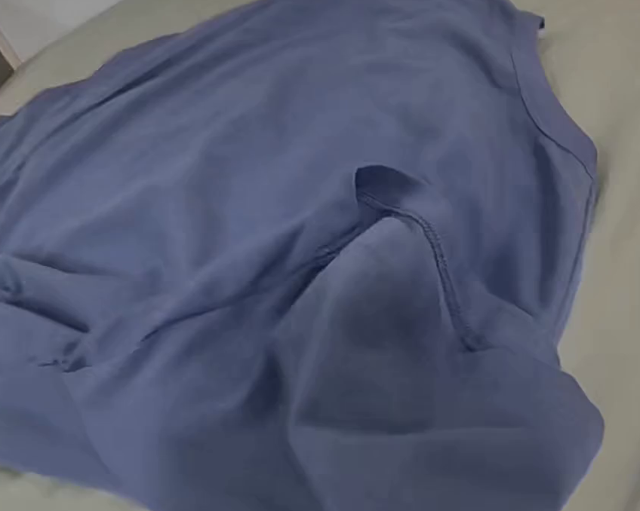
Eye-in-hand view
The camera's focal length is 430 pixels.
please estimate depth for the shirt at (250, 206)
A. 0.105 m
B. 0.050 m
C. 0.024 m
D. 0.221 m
D. 0.221 m
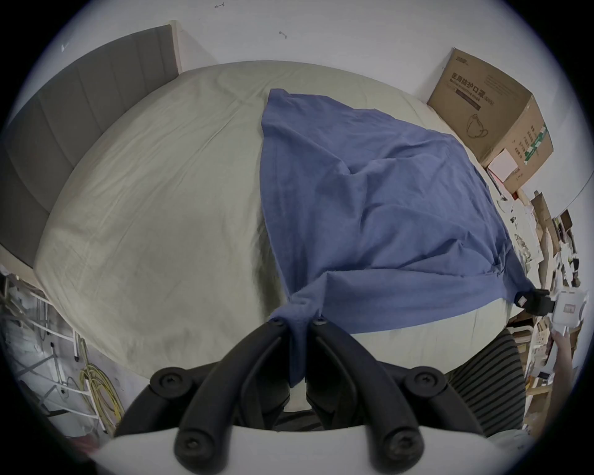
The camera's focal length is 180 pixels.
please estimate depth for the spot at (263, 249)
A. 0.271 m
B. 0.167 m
B. 0.167 m
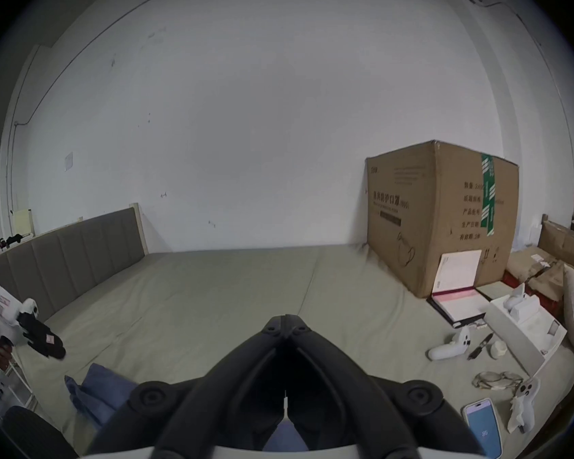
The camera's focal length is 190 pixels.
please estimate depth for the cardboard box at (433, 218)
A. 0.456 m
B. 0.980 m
A. 0.456 m
